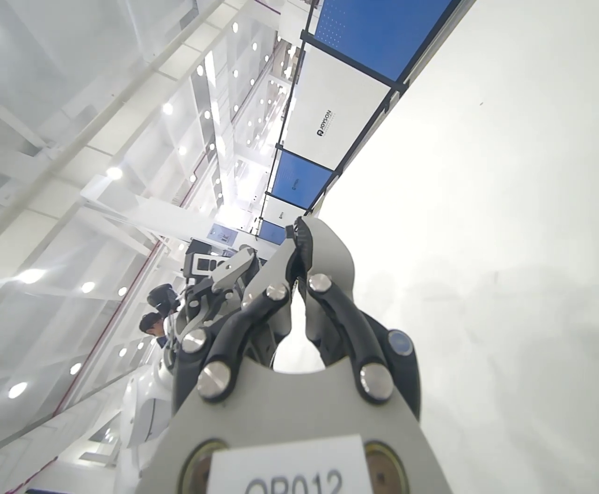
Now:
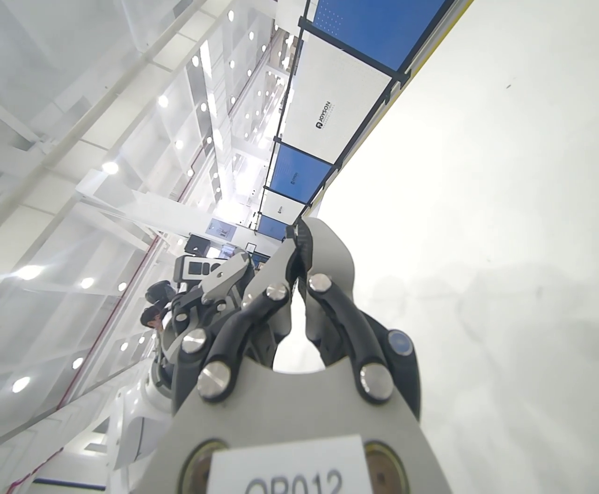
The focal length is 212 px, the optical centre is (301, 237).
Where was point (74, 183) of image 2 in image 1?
[78, 188]
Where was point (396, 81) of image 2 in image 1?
[395, 91]
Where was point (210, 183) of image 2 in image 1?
[212, 189]
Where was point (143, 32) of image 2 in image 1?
[150, 42]
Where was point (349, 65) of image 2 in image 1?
[349, 75]
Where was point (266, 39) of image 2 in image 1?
[268, 50]
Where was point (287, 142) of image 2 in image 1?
[289, 149]
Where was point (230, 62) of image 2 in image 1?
[233, 71]
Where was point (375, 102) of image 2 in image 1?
[375, 110]
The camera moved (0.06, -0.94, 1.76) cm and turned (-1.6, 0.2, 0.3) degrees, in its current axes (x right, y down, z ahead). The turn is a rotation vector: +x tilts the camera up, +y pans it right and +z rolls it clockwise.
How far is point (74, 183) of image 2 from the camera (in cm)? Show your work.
In image 1: (78, 188)
Lens distortion: too large to triangulate
Depth by eye ≈ 441.2 cm
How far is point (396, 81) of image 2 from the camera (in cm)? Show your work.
In image 1: (395, 91)
Lens distortion: small
With the camera's turn undone = (395, 91) rotated by (1.6, -0.2, -0.3) degrees = (395, 82)
Parallax in x = 395 - 396 = -1 px, too small to triangulate
Depth by eye ≈ 204.6 cm
